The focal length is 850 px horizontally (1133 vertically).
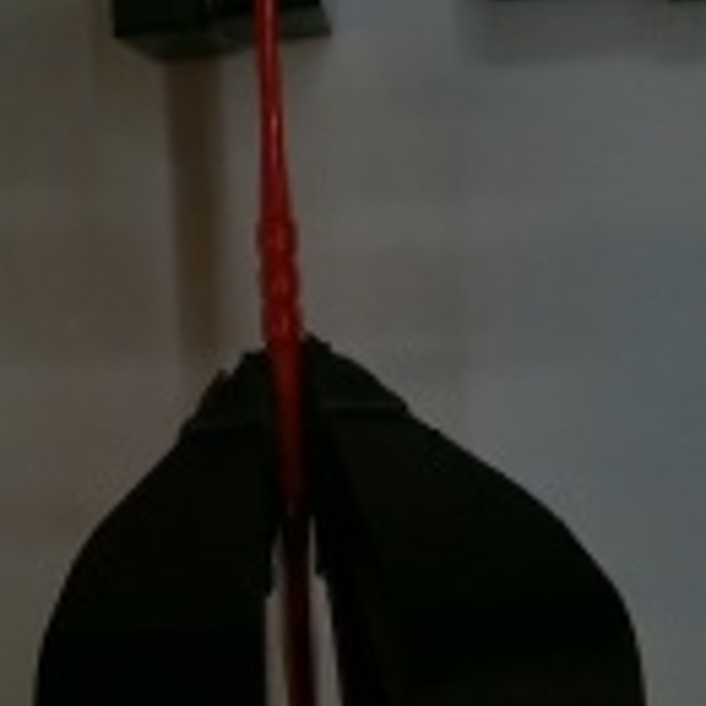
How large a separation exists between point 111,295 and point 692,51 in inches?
5.09

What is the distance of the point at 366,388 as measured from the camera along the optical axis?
0.388 feet

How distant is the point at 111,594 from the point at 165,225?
11.8 cm

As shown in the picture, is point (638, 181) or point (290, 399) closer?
point (290, 399)

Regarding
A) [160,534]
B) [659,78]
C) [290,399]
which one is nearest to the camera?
[160,534]

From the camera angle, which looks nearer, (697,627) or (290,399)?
(290,399)

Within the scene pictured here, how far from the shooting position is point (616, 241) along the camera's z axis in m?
0.185

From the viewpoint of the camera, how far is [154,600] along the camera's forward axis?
0.076m

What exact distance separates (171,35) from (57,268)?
0.056 m

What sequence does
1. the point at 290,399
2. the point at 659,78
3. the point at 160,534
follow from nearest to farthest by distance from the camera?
the point at 160,534 → the point at 290,399 → the point at 659,78

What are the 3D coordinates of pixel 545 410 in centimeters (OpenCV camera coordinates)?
(4.1, 0.9, 18.9)

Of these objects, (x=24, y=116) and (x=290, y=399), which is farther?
(x=24, y=116)

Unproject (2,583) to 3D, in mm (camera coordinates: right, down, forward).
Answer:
(-84, 41, 196)

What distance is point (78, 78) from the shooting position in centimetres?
18.3

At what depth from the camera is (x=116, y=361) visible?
7.46 inches

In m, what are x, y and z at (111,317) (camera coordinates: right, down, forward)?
(-0.055, -0.006, 0.188)

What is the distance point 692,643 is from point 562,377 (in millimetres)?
51

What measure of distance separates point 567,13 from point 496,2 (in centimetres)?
1.4

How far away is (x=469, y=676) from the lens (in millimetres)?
74

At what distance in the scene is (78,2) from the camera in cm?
18.1

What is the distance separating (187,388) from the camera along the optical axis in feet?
0.623

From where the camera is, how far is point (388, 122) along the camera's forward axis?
0.600ft

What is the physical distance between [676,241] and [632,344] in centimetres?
1.8
